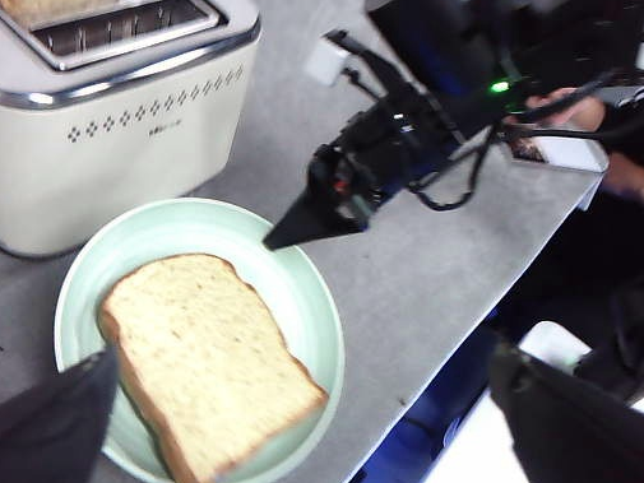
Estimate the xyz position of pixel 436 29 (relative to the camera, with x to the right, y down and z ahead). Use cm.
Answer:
(6.6, -12.2, 33.8)

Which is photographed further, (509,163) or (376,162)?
(509,163)

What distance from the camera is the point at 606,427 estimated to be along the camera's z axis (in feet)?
0.303

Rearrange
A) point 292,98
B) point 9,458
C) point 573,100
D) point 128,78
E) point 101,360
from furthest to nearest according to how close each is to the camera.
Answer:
point 292,98 → point 128,78 → point 573,100 → point 101,360 → point 9,458

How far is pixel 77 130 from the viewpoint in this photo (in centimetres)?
38.6

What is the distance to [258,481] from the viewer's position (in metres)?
0.374

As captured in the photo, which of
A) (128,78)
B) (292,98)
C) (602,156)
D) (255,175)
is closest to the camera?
(128,78)

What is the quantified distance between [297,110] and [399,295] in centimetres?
28.4

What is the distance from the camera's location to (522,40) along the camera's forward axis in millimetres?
347

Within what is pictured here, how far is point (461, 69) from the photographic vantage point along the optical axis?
0.353 meters

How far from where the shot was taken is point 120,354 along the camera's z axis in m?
0.411

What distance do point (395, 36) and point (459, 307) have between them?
340 mm

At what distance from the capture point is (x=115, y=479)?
40.0cm

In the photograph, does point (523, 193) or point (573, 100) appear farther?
point (523, 193)

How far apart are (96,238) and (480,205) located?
47.4 cm

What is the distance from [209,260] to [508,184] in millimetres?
460

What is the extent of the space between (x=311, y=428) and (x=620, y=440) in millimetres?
353

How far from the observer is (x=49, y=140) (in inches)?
14.96

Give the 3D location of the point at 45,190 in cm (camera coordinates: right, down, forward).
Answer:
(-20.0, -3.7, 41.6)

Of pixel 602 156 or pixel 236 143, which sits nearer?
pixel 236 143

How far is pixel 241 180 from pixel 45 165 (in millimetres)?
249

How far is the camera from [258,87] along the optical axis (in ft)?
2.421

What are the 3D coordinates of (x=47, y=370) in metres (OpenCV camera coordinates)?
(-0.206, 0.097, 0.432)
